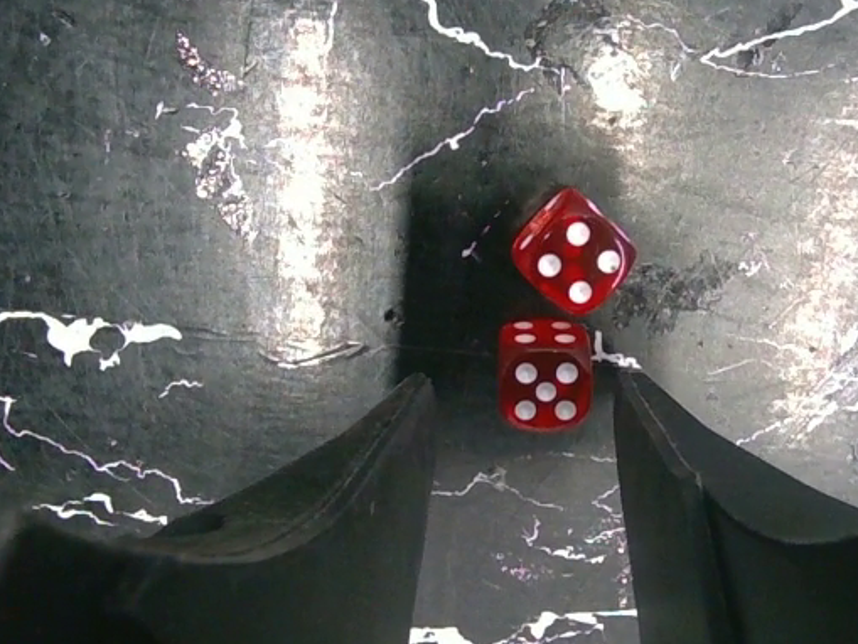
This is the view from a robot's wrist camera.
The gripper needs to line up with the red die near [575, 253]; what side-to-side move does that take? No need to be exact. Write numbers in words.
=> One centimetre right
